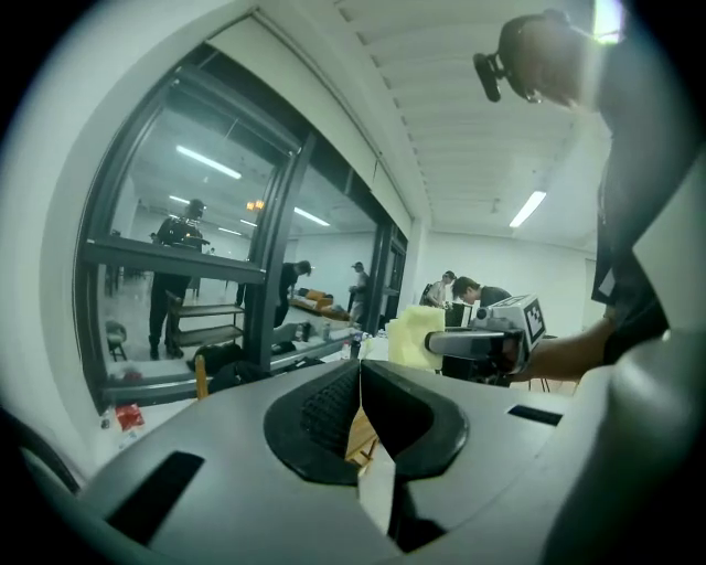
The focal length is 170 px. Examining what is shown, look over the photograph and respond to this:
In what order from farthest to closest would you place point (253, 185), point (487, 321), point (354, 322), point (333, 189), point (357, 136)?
point (354, 322) → point (333, 189) → point (357, 136) → point (253, 185) → point (487, 321)

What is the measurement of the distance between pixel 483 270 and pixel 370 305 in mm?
2732

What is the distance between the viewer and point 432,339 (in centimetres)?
17.9

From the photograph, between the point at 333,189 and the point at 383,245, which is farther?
the point at 383,245

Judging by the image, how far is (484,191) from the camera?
2.08 m

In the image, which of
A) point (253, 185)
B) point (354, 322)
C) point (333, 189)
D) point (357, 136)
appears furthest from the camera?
point (354, 322)

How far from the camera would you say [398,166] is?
176.9 centimetres

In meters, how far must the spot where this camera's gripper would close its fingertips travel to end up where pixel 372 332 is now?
2.35

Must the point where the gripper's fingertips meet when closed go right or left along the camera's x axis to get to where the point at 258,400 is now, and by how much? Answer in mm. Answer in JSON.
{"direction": "left", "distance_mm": 49}

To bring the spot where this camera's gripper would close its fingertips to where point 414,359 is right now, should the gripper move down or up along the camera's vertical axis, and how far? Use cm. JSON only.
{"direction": "down", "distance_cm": 3.9}

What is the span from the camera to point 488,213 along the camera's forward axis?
2.60 metres

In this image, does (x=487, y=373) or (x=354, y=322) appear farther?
(x=354, y=322)

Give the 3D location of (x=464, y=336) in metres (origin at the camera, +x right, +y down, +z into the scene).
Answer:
(0.127, 0.064, 0.170)

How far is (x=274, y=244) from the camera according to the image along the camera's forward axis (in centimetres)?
85.6

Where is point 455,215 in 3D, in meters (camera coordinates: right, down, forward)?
(2.072, -1.381, 3.086)

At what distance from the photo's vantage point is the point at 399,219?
8.269ft

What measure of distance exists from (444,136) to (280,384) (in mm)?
2384

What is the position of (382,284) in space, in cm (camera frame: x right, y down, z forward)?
(36.9, 4.4, 238.6)

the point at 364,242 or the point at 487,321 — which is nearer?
the point at 487,321

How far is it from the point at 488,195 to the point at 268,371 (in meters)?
3.56

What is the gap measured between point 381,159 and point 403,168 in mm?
333

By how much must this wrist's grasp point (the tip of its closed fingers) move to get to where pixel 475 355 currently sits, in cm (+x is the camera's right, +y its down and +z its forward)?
(13.3, 3.5, 5.2)

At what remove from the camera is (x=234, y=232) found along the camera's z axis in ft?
2.53

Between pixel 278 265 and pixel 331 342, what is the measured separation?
1141 millimetres

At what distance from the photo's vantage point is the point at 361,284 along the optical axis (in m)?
2.37

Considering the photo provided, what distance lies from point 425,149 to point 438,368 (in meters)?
2.44

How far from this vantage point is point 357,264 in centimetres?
230.3
